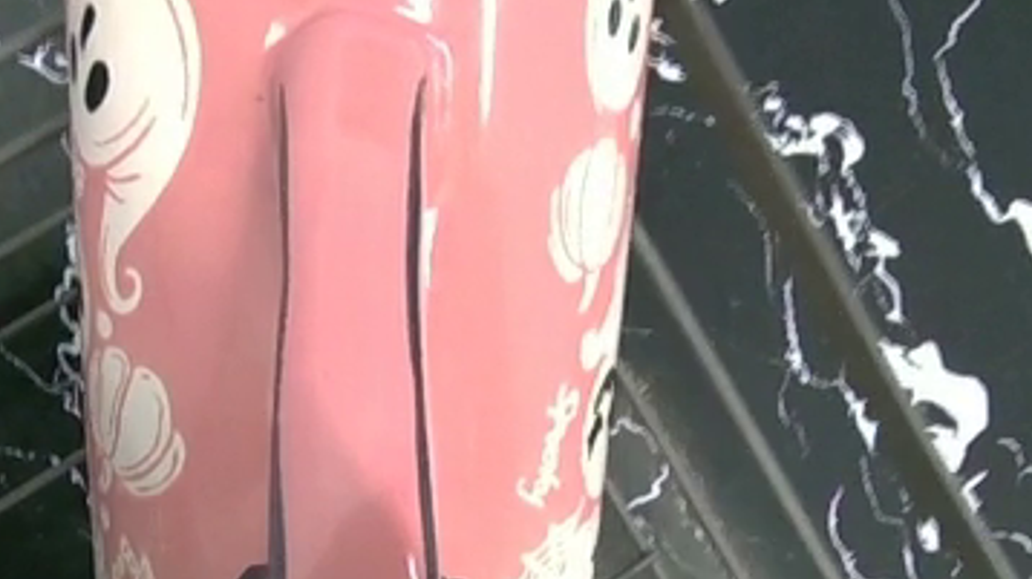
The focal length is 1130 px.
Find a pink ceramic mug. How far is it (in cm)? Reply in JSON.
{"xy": [358, 102], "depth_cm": 12.6}
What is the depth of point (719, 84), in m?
0.30
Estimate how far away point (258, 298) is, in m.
0.14
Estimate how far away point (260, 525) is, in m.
0.15
